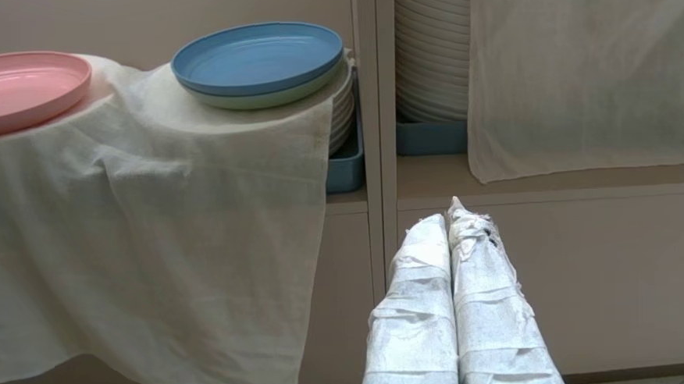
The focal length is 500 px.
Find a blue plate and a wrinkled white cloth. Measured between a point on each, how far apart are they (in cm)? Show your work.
Blue plate: at (253, 59), depth ≈ 60.2 cm
Wrinkled white cloth: at (114, 227), depth ≈ 51.5 cm
Offset across the image ≈ 23.9 cm
Depth offset = 60.2 − 51.5 = 8.7 cm
Straight-line distance = √(offset across the image² + depth offset²) = √(23.9² + 8.7²) = 25.4 cm
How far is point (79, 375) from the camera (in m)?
0.686
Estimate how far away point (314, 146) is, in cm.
51.2
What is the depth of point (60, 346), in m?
0.557
